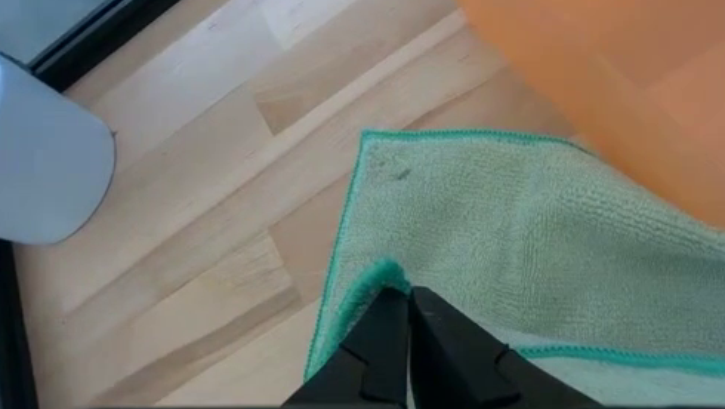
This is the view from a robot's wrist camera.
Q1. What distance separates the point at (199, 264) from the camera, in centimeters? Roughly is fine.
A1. 25 centimeters or so.

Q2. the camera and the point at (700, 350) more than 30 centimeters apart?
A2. No.

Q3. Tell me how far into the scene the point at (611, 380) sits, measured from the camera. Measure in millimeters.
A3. Roughly 168 millimeters from the viewpoint.

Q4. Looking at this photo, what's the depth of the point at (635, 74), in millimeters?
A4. The point at (635, 74) sits about 212 millimeters away.

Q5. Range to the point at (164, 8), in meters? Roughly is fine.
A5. It's roughly 0.34 meters from the lens.

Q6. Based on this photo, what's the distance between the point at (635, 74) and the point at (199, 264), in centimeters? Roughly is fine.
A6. Somewhere around 23 centimeters.

